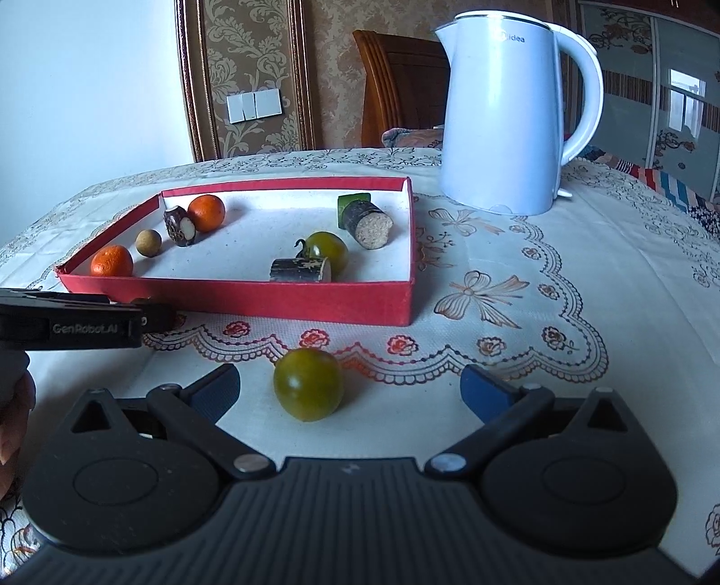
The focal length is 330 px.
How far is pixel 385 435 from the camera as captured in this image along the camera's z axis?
0.467 feet

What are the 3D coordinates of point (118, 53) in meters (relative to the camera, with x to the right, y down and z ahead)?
(-0.682, -0.681, 0.626)

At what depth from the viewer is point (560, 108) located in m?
0.289

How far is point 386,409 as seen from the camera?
0.155 m

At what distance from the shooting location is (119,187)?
615 mm

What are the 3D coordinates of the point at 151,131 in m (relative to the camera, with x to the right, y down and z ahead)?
(-0.596, -0.459, 0.805)

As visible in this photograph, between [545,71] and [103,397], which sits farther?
[545,71]

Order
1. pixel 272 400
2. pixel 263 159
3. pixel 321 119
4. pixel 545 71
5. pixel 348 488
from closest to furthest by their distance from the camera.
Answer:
pixel 348 488
pixel 272 400
pixel 545 71
pixel 263 159
pixel 321 119

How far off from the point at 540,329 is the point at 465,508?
0.177m

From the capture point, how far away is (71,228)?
428mm

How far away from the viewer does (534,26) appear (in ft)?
0.752

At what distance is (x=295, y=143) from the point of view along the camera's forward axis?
1.056 metres

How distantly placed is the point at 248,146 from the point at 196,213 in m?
0.764

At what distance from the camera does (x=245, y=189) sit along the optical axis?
0.364m

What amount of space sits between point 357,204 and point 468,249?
102 mm

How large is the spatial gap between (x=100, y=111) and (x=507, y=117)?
3.477 feet

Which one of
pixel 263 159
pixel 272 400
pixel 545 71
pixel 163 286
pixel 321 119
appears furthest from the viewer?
pixel 321 119

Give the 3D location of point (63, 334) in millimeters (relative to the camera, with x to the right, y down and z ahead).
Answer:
(-137, 24, 115)

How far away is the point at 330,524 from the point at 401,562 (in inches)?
0.49

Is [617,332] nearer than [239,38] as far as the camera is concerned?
Yes

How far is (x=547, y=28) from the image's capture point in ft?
0.761

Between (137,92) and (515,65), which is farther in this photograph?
(137,92)

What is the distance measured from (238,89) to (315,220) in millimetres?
808
